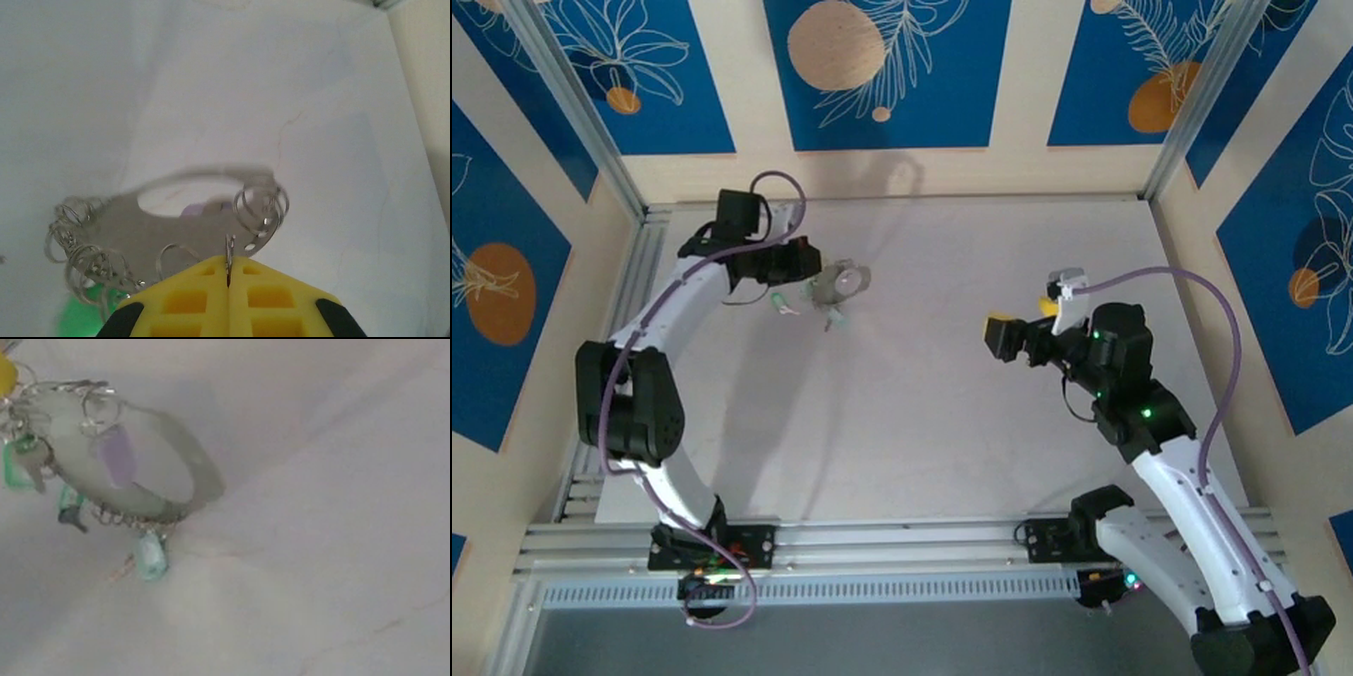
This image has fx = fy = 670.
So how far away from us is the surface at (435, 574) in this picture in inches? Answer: around 16.5 inches
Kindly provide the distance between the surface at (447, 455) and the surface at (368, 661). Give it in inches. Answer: around 6.9 inches
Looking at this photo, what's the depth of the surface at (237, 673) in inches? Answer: around 16.6 inches
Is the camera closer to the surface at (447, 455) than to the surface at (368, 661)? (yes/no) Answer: no
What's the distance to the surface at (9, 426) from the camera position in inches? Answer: around 17.1 inches
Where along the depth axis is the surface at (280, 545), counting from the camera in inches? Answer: around 18.9 inches
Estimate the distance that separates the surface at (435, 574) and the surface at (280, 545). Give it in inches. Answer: around 4.5 inches
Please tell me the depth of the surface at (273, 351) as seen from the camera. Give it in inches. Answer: around 25.7 inches
